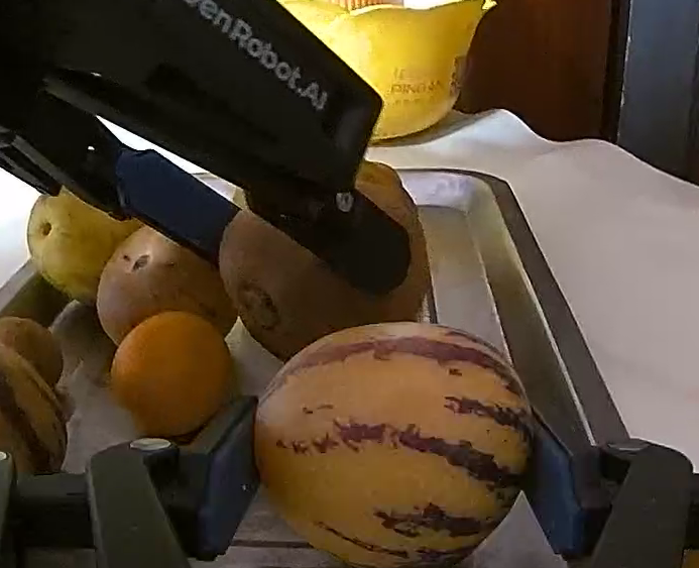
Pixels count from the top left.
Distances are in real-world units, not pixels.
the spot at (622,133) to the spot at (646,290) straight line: 47.4 cm
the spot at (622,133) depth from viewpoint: 72.2 cm
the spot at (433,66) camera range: 45.4 cm
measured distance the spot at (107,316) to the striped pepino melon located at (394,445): 14.9 cm
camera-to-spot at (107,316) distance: 23.0 cm
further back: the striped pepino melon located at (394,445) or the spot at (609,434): the spot at (609,434)
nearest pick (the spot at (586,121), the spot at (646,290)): the spot at (646,290)
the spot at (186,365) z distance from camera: 20.0 cm
